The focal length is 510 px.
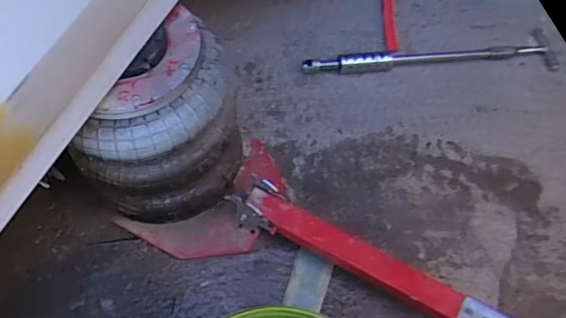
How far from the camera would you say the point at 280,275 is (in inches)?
29.43

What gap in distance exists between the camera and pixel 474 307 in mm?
662

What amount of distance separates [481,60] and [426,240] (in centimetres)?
33.1

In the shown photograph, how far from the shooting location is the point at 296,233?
72.3cm

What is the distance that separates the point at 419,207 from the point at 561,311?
24.4cm

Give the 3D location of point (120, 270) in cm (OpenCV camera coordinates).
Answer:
(-24.1, 16.5, 75.3)

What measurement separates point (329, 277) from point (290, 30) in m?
0.466

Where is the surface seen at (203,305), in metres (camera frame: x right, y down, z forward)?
(-0.113, 0.210, 0.729)

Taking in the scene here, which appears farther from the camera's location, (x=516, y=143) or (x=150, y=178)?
(x=516, y=143)

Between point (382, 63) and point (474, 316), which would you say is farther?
point (382, 63)

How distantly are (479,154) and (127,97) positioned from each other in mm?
540

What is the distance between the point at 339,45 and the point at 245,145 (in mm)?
258

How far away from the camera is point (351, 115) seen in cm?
86.0

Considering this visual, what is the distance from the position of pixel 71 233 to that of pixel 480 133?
0.655m

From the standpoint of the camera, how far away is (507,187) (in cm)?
76.0

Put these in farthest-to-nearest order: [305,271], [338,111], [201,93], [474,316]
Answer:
[338,111] → [305,271] → [474,316] → [201,93]

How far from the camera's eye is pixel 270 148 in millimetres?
841

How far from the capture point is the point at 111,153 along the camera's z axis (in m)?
0.566

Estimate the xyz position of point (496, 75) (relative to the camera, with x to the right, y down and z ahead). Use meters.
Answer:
(0.358, -0.139, 0.865)

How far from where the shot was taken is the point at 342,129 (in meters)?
0.849

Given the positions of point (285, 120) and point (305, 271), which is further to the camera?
point (285, 120)

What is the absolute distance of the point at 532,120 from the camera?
31.87 inches

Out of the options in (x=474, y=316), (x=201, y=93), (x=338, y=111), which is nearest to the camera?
(x=201, y=93)
